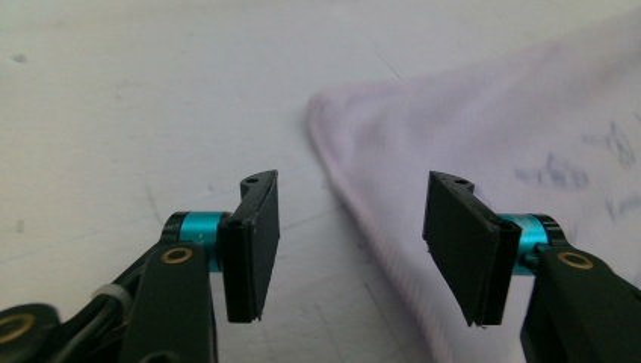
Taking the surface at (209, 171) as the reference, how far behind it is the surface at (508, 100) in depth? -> How much farther the surface at (508, 100) is than the surface at (209, 171) from the camera: 5.9 cm.
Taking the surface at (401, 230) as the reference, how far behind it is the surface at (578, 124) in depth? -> How much farther the surface at (578, 124) is than the surface at (401, 230) from the camera: 5.8 cm.
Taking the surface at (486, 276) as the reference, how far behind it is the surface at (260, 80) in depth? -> How much farther the surface at (260, 80) is than the surface at (486, 276) from the camera: 10.9 cm.
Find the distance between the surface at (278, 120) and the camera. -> The depth at the surface at (278, 120) is 16.4 cm.
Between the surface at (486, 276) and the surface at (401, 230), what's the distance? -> The actual distance between the surface at (486, 276) and the surface at (401, 230) is close to 6.7 cm.
